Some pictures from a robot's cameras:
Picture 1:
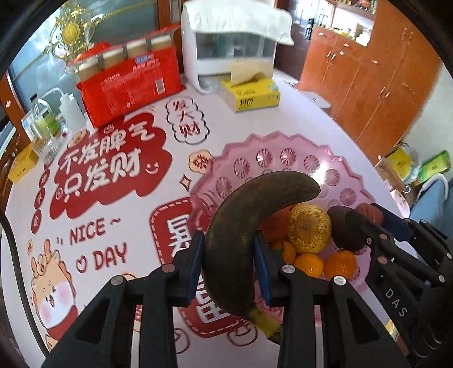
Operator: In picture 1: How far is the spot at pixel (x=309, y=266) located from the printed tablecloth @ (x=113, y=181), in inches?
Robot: 13.7 inches
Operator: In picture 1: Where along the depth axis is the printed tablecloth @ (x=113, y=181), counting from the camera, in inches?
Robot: 11.2 inches
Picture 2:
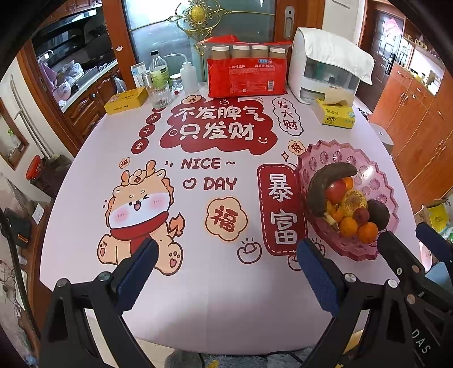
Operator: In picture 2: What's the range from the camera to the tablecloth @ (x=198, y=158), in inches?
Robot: 16.3 inches
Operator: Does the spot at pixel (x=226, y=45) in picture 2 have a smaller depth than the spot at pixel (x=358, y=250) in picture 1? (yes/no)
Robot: No
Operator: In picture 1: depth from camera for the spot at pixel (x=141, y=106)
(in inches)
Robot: 16.4 inches
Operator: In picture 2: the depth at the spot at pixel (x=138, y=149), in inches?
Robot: 17.5 inches
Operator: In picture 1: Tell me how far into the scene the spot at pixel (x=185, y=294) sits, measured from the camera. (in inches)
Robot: 2.6 inches
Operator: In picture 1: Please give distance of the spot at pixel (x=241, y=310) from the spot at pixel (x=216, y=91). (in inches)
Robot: 19.9 inches
